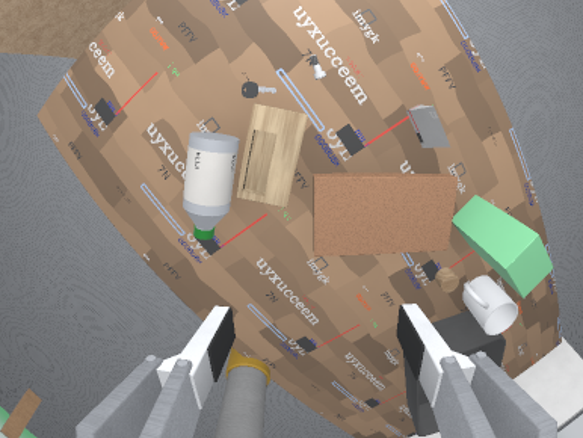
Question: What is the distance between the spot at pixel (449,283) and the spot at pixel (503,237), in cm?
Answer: About 15.4 centimetres.

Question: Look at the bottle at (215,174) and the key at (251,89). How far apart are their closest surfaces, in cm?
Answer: About 5.5 centimetres.

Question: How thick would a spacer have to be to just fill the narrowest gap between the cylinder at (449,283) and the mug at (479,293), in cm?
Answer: About 1.1 centimetres.

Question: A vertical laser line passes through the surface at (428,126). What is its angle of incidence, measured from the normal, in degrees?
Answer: About 68°.

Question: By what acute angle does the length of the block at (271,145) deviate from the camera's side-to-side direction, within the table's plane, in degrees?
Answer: About 78°.

